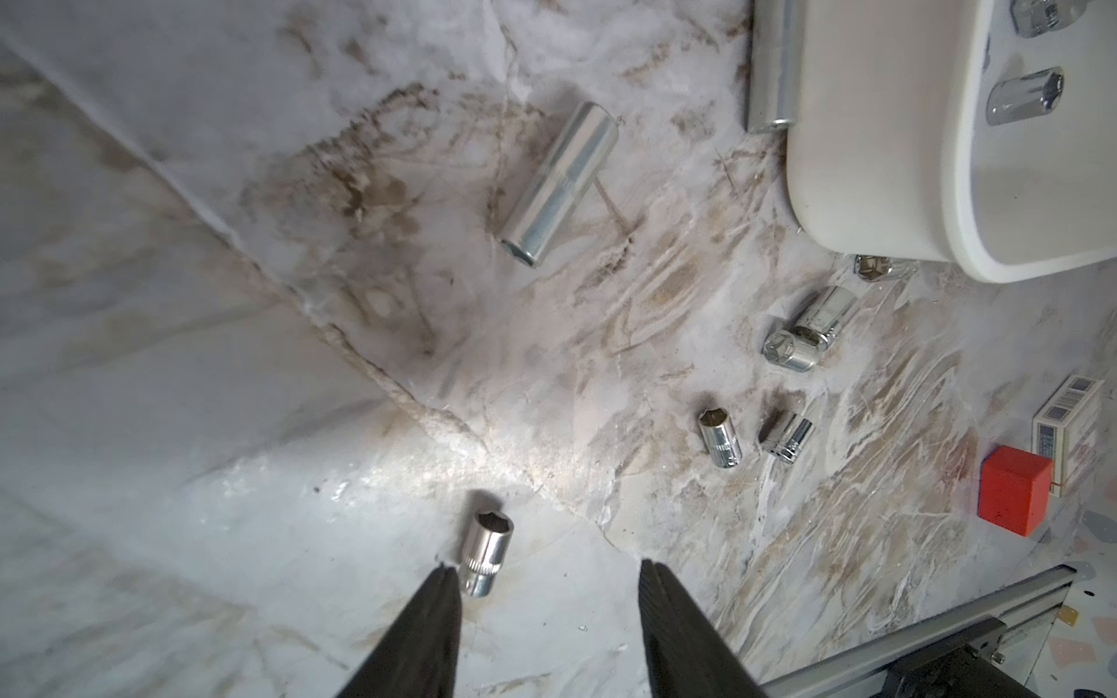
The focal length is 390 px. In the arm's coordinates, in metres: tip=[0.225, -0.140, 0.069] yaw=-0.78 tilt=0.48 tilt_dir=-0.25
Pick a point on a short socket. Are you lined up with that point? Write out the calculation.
Short socket: at (490, 527)
Going straight down, the gripper lands at: (488, 471)
Offset right in the image ~ -0.002 m
Offset up in the image ~ -0.015 m
Image right, in the arm's axes = (cos(yaw), sin(yaw)) = (cos(-0.78), sin(-0.78)) = (0.711, -0.703)
Image up, in the arm's axes = (-sin(yaw), cos(yaw)) = (0.703, 0.711)
Move = offset right * image right + offset up * image up = -0.002 * (0.711, -0.703) + (-0.015) * (0.703, 0.711) = (-0.012, -0.009) m
Goal = tip + move = (0.225, -0.140) + (-0.012, -0.009) = (0.213, -0.149) m
Length of the move = sqrt((-0.012)**2 + (-0.009)**2) = 0.015 m
Lined up (within 0.02 m)? 0.015 < 0.02, so yes
